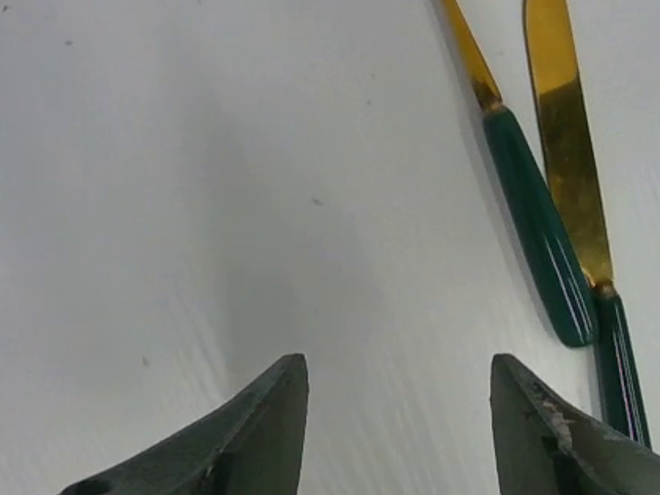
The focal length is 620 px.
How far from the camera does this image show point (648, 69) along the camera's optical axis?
0.198 meters

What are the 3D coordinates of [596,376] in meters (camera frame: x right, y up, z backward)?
(0.092, -0.044, -0.201)

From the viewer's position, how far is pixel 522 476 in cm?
10.1

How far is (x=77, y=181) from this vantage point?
0.628 ft

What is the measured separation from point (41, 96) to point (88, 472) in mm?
113

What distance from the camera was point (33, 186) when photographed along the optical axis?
0.626 feet

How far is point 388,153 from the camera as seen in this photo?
19.5 centimetres

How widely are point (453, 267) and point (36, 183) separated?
5.03 inches

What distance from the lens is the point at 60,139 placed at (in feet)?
0.625

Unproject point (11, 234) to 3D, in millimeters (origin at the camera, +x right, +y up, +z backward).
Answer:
(-92, 3, -191)

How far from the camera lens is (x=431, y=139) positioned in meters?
0.195

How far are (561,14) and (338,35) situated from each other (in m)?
0.073

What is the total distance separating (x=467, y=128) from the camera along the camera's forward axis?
19.6 cm
